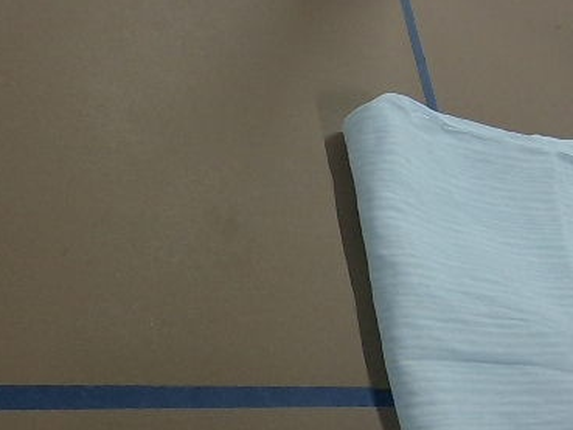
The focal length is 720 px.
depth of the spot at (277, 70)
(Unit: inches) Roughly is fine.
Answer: Approx. 18 inches
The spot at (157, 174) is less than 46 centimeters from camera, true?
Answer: Yes
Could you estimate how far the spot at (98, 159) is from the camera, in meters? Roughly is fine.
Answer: Approx. 0.35 meters
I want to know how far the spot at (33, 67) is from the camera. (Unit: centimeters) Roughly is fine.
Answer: Approx. 35 centimeters
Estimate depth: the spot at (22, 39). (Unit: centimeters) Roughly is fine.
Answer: Approx. 35 centimeters
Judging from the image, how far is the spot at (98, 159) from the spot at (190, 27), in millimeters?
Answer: Approx. 115 millimeters
